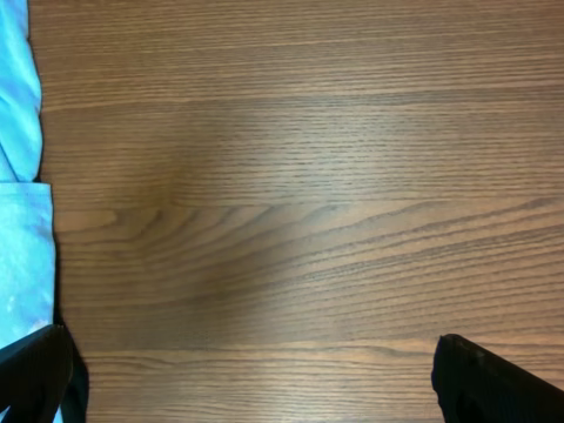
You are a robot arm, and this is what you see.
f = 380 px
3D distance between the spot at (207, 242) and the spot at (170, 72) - 14.7 cm
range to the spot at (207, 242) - 32.4 cm
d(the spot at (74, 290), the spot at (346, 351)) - 24.3 cm
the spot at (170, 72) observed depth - 31.3 cm
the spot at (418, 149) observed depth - 33.2 cm
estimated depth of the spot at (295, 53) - 32.0 cm
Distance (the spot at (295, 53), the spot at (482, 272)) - 24.7 cm
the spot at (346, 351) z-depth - 33.9 cm
